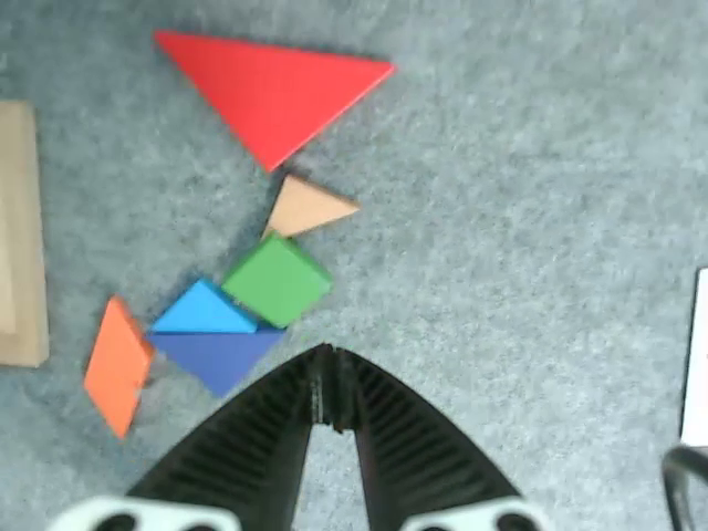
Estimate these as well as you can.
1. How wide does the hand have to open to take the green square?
3.6 cm
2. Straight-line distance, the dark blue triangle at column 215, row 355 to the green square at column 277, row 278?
Around 5.1 cm.
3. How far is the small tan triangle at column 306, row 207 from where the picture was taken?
I'd estimate 21.4 cm.
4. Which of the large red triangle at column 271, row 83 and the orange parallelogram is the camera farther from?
That would be the orange parallelogram.
